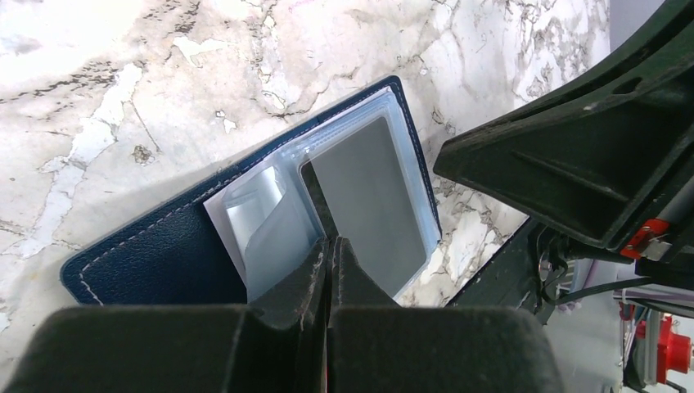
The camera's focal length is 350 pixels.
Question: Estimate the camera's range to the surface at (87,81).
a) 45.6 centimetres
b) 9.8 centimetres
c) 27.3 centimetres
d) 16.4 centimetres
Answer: b

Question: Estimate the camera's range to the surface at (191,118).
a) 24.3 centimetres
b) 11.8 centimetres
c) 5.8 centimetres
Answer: b

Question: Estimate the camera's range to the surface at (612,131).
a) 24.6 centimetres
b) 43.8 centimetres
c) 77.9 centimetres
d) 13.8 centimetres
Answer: d

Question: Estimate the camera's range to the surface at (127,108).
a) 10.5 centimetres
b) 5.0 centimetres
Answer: a

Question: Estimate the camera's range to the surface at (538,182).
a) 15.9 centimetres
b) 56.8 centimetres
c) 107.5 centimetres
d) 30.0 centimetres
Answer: a

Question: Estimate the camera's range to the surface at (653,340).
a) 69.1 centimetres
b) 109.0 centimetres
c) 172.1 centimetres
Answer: b

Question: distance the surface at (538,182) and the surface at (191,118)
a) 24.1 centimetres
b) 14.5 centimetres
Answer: b

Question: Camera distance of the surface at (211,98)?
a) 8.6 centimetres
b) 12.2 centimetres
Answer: b

